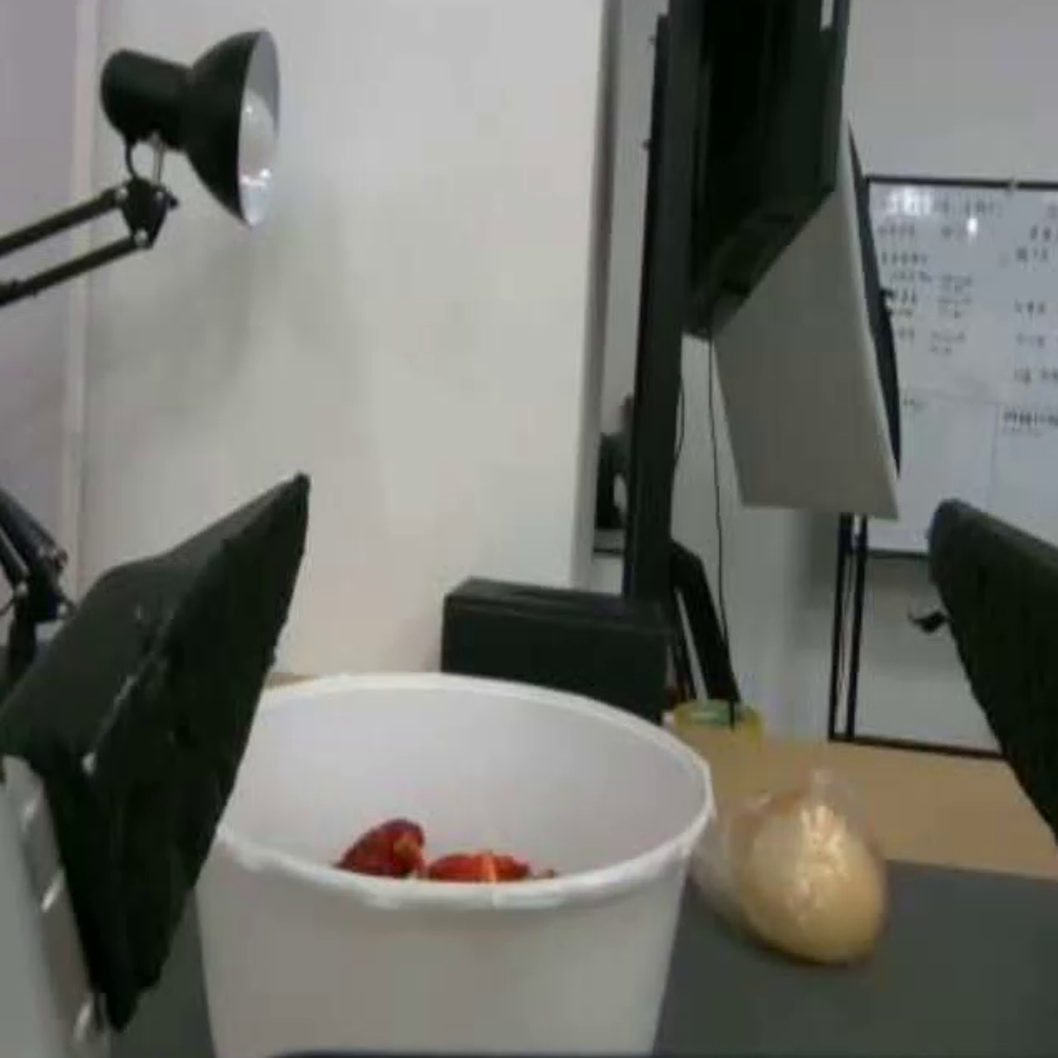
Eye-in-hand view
Q1. Jaw opening for the pale round bun @ (x=813, y=881) (centimetres)?
A1. Around 8.1 cm across.

Q2. The pale round bun @ (x=813, y=881) or the black desk lamp @ (x=206, y=110): which one is nearer the camera?
A2. Looks like the pale round bun.

Q3. What's the length of the vector from the black desk lamp @ (x=206, y=110) to the pale round bun @ (x=813, y=881) (centimetres)?
A3. About 62.9 cm.

